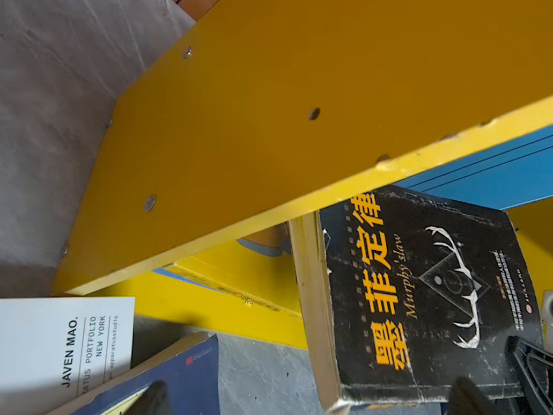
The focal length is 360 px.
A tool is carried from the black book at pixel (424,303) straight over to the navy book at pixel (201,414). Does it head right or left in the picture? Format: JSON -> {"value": "left"}
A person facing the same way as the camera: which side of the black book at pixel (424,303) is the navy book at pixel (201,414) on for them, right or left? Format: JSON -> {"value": "left"}
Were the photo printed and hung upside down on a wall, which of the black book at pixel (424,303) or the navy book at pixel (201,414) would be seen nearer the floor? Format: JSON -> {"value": "the black book"}
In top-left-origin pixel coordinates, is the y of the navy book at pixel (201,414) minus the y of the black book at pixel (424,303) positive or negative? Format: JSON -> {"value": "positive"}
